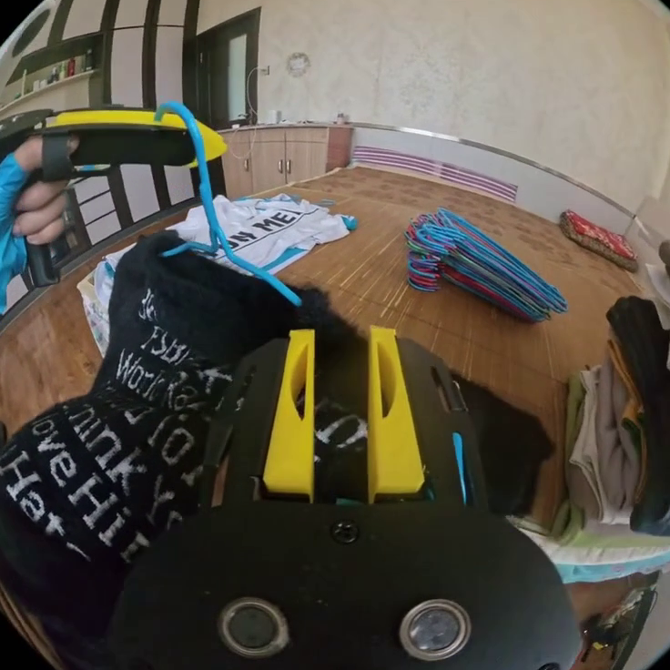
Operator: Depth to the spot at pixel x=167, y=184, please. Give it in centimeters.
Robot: 251.1 centimeters.
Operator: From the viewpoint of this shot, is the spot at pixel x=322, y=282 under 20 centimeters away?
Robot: No.
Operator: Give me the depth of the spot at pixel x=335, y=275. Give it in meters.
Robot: 0.594 meters.
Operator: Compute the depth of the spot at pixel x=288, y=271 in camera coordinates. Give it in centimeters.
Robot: 59.9 centimeters.
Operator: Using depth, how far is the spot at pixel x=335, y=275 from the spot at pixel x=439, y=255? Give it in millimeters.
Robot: 242 millimeters.
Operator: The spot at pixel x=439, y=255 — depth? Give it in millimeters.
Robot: 491 millimeters.
